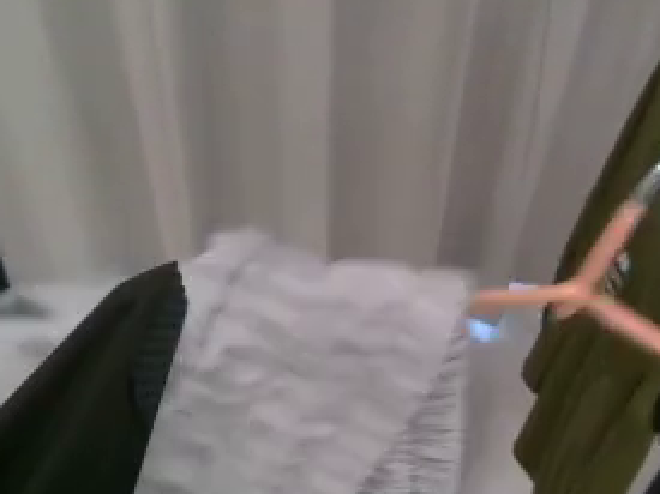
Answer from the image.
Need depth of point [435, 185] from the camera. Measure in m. I'd say 1.401 m.
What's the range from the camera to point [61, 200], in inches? It's 53.2 in away.
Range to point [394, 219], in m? Point [394, 219] sits about 1.460 m away.
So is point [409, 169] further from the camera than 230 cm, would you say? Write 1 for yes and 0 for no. 0
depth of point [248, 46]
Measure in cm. Roughly 119.5 cm.
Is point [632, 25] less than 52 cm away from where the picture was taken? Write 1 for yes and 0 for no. 0
